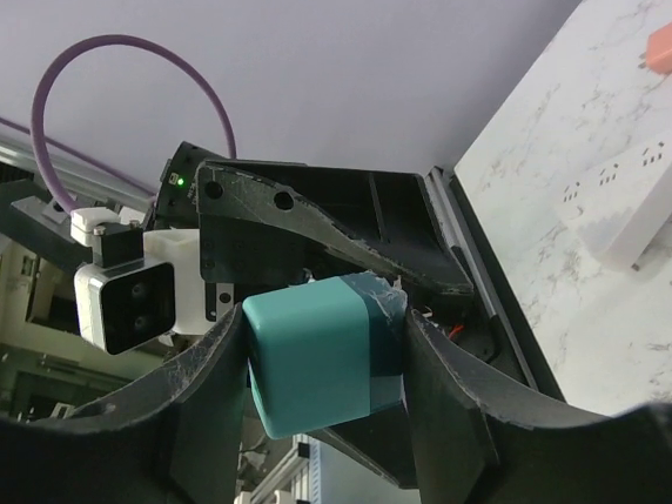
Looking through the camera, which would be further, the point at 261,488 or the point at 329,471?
the point at 261,488

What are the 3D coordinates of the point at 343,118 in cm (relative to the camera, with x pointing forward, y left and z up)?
(77.2, -1.3, 22.5)

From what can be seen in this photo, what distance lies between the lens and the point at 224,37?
68.1 cm

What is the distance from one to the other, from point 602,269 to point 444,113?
0.420 meters

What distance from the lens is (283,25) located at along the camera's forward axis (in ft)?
2.210

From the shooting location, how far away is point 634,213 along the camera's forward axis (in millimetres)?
384

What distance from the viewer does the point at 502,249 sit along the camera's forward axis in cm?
59.1

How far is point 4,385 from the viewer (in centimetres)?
399.5

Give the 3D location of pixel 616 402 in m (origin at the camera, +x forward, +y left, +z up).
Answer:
(0.388, -0.238, -0.128)

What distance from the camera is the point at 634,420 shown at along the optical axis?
0.036 metres

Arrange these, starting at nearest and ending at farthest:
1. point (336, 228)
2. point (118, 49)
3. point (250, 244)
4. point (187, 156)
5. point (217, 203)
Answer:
point (336, 228), point (217, 203), point (250, 244), point (187, 156), point (118, 49)

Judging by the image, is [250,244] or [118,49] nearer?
[250,244]

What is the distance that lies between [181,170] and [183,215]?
2.7cm

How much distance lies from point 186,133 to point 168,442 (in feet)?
2.571

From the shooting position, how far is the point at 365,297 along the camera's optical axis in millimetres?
131

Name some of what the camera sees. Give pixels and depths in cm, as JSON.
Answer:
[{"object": "white power strip", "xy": [647, 200], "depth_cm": 38.3}, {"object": "teal plug block", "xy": [313, 365], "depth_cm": 12.8}]

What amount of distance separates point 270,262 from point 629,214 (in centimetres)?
32.6

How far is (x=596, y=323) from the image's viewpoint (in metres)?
0.432
